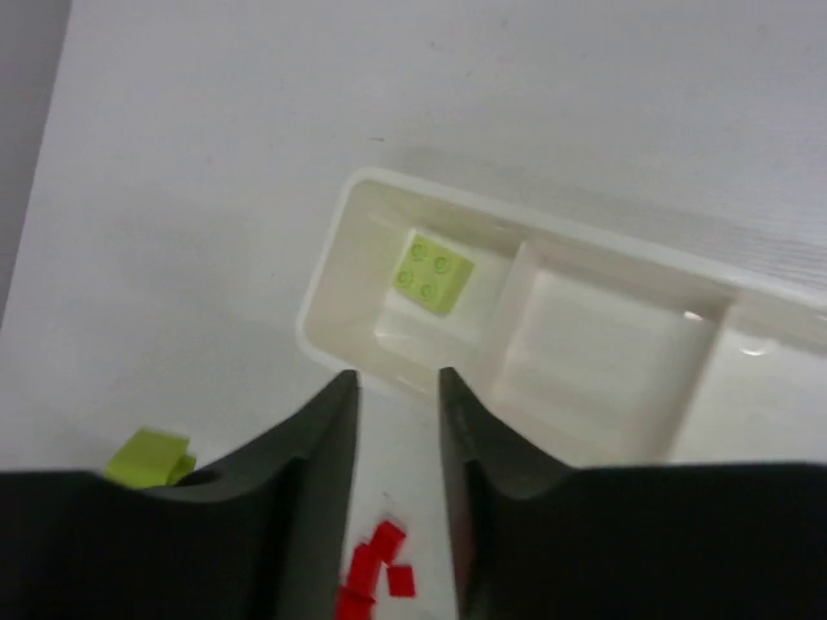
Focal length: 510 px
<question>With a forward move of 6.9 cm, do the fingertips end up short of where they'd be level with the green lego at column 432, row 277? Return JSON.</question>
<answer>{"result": true}</answer>
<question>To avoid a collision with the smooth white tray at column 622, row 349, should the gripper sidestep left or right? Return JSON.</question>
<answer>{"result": "left"}</answer>
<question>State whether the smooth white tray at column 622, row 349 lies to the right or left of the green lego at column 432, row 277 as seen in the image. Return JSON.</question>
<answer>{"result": "right"}</answer>
